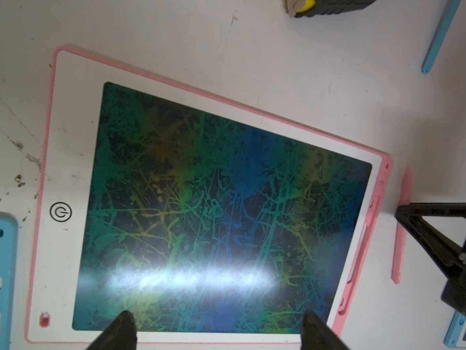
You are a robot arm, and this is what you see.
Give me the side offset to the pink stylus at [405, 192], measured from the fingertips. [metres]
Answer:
The left/right displacement of the pink stylus at [405, 192] relative to the tool tip is 0.195 metres right.
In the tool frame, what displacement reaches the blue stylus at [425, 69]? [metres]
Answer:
In the gripper's own frame, the offset from the fingertips to the blue stylus at [425, 69] is 0.198 metres right, 0.094 metres up and 0.177 metres forward.
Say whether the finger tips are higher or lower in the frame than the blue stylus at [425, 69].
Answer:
In the frame, the finger tips appear lower than the blue stylus at [425, 69].
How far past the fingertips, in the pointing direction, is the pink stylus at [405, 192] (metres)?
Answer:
In the gripper's forward direction, the gap from the tips to the pink stylus at [405, 192] measures 0.145 metres.
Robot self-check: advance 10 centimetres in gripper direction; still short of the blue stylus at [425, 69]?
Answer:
Yes.
